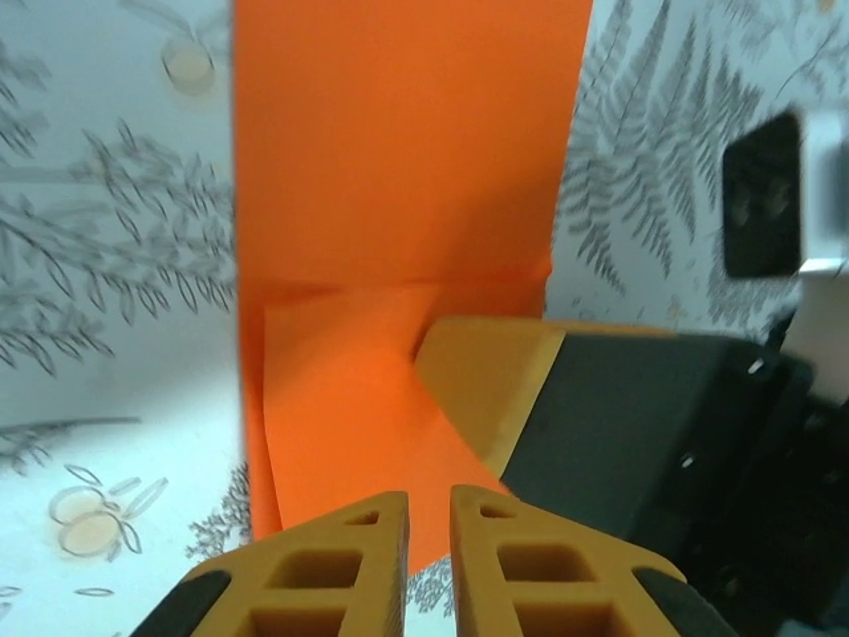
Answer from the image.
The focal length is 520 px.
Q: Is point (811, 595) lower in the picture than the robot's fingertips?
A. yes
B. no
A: A.
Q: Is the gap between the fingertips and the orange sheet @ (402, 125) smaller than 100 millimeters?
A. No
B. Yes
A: B.
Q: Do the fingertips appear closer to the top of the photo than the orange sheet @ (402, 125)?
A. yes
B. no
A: B.
